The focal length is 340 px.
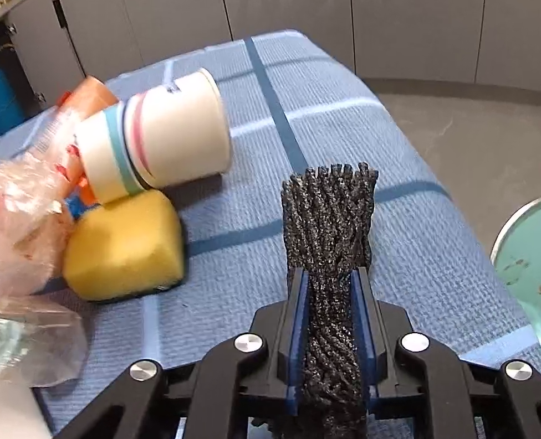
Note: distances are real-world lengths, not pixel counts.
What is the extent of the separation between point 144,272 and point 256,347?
0.108 meters

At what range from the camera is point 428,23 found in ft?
2.806

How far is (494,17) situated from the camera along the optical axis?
29.63 inches

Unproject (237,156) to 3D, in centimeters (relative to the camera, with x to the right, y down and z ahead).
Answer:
(-2.4, -4.4, 24.0)

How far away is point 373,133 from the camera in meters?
0.227

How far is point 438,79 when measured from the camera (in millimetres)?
997

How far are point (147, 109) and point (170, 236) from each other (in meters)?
0.071

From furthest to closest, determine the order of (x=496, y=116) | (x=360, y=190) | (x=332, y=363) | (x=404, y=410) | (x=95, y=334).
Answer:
(x=496, y=116)
(x=95, y=334)
(x=360, y=190)
(x=332, y=363)
(x=404, y=410)

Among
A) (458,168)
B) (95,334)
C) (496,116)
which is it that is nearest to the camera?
(95,334)

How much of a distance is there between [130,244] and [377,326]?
132 mm

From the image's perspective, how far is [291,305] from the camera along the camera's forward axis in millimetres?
96

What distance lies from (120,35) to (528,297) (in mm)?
1537

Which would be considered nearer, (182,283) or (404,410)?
(404,410)

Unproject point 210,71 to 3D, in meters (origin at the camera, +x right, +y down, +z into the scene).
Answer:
(-0.071, -0.162, 0.352)

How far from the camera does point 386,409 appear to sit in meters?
0.065

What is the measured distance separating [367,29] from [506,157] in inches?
23.53

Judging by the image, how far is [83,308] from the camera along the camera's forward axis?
0.593 feet

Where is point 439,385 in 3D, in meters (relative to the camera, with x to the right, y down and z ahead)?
(0.034, 0.036, 0.060)

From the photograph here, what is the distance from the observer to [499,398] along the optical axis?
0.184 ft

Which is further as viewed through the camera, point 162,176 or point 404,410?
point 162,176

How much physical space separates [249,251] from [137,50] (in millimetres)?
1350

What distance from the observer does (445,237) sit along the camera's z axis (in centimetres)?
16.0

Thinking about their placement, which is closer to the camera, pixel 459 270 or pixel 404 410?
pixel 404 410
